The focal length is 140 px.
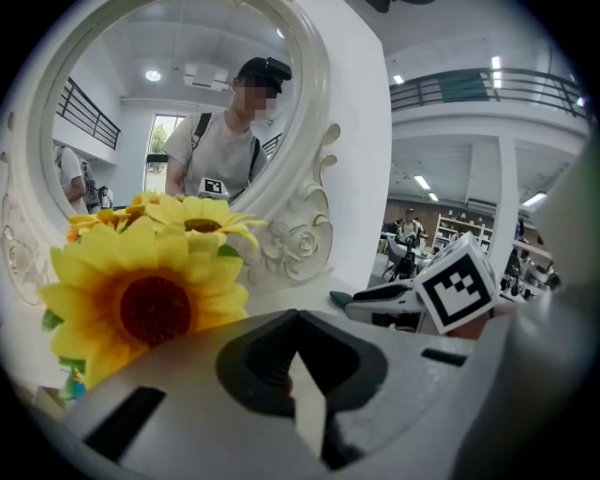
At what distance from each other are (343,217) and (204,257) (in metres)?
0.31

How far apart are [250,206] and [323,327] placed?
15.8cm

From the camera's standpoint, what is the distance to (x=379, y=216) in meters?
0.48

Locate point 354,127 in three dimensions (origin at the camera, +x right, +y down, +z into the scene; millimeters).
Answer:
(133, -271, 270)

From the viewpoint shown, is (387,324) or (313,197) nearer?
(387,324)

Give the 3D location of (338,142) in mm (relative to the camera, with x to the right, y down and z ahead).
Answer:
(84, -204, 254)

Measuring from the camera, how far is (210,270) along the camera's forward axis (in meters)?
0.06

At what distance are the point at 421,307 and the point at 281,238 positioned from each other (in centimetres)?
21.4

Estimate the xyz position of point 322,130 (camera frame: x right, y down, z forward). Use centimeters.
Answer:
(4.1, -18.7, 20.3)

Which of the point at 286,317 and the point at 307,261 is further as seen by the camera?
the point at 307,261

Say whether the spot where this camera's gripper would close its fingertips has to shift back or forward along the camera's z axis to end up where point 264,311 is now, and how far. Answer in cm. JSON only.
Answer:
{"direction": "forward", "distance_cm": 9.3}

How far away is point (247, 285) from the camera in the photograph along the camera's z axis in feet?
0.71

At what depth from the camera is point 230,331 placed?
0.07m

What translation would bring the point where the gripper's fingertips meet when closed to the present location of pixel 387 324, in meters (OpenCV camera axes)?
(0.107, 0.056, 0.040)

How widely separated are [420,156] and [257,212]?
12.688ft

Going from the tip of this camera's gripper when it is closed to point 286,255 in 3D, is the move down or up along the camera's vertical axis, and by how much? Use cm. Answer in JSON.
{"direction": "up", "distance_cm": 2.8}

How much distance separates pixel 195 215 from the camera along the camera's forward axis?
100 millimetres

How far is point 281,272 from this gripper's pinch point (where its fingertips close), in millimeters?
142

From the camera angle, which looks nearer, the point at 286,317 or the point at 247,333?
the point at 247,333

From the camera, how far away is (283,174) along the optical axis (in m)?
0.19

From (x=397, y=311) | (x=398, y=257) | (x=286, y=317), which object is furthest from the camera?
(x=398, y=257)

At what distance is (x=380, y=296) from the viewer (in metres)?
0.20

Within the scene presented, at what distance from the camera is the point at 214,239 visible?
0.06 metres

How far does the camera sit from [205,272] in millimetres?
60

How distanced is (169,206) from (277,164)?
15.2 cm

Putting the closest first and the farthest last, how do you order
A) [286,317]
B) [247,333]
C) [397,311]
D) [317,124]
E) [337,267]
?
[247,333] < [286,317] < [397,311] < [317,124] < [337,267]

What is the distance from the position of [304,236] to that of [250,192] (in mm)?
109
